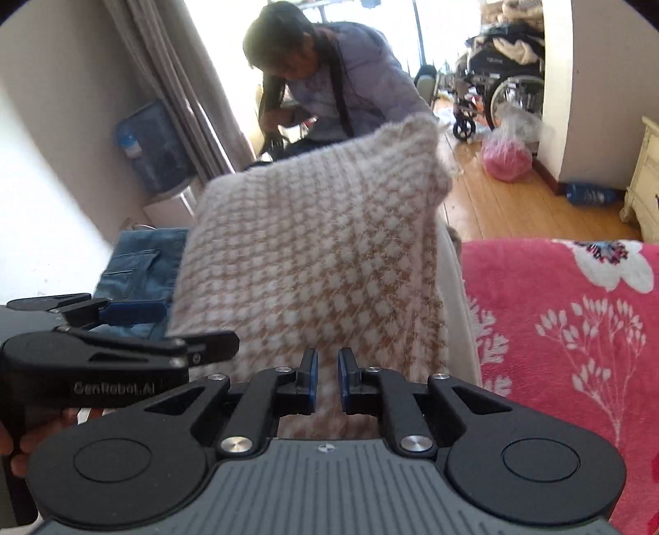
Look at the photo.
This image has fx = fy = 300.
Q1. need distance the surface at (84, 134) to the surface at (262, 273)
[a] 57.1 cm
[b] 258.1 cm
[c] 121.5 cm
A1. c

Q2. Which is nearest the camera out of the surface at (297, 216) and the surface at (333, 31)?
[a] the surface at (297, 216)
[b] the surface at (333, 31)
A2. a

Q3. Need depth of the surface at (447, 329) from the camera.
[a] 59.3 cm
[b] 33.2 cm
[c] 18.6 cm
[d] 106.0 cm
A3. c

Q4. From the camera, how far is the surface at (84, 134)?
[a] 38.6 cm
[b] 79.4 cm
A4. b

